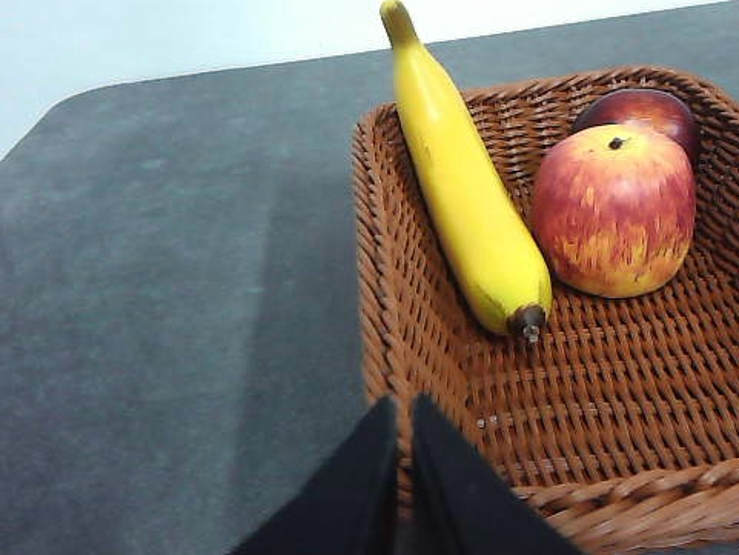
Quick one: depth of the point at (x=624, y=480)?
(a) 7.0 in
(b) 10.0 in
(a)
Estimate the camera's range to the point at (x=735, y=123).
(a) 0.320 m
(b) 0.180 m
(a)
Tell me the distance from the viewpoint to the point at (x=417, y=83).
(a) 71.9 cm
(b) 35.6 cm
(b)
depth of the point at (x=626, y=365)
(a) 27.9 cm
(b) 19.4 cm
(a)
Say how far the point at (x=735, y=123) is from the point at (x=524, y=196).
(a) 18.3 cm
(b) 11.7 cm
(b)
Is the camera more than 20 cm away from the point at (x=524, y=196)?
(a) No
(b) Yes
(b)
